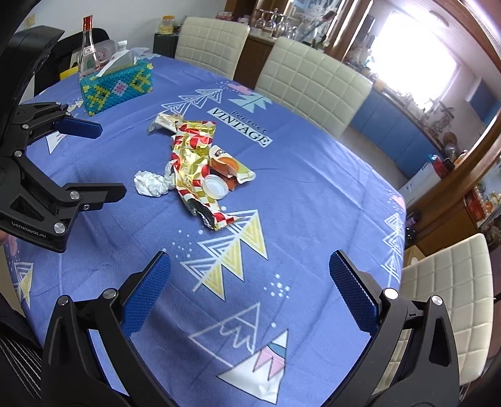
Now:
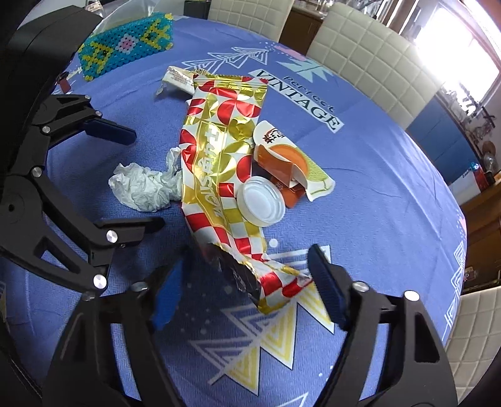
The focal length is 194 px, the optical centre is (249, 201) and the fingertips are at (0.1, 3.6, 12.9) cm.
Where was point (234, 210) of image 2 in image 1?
[201, 191]
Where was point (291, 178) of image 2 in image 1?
[229, 173]
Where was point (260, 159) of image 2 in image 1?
[213, 165]
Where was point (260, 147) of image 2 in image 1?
[212, 159]
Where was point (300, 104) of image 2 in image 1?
[241, 131]
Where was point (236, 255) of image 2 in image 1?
[203, 205]
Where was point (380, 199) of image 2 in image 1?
[297, 184]
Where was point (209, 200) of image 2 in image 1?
[188, 186]
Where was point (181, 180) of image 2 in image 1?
[174, 177]
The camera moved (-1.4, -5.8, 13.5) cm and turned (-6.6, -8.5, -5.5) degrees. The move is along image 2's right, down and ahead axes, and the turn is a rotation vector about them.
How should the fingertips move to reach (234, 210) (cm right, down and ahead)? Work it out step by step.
Match in image 1: (201, 191)
Lens distortion: small
With the camera's turn undone = (201, 191) rotated by (6.6, 8.5, 5.5) degrees = (232, 166)
Shift in y = 166 - 210 = -44 px
Pixels from centre = 166 - 201 = -35 px
Depth = (focal length · move down - pixels from centre · move ahead) / shift = (194 · (-5.8) - (-35) · 13.5) / (-44) = (-1125.2 - (-472.5)) / (-44) = -652.7 / (-44) = 14.8 cm
Right of the camera = (x - centre x) · depth / focal length = (234 - 249) · 14.8 / 194 = -1.1 cm
Down from the camera = (y - centre y) · depth / focal length = (210 - 201) · 14.8 / 194 = 0.7 cm
Offset = (right, down, depth) - fingertips = (-1.1, 0.7, 14.8) - (0.1, 3.6, 12.9) = (-1.2, -2.9, 1.9) cm
Between the fingers? no
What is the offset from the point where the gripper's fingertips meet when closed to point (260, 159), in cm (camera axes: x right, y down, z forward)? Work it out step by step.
Match in image 1: (213, 165)
Lens distortion: too large to triangulate
Estimated depth ≈ 14.4 cm
Right of the camera = (x - centre x) · depth / focal length = (260 - 249) · 14.4 / 194 = 0.8 cm
Down from the camera = (y - centre y) · depth / focal length = (159 - 201) · 14.4 / 194 = -3.1 cm
Offset = (right, down, depth) - fingertips = (0.8, -3.1, 14.4) - (0.1, 3.6, 12.9) = (0.7, -6.7, 1.5) cm
Between the fingers? no
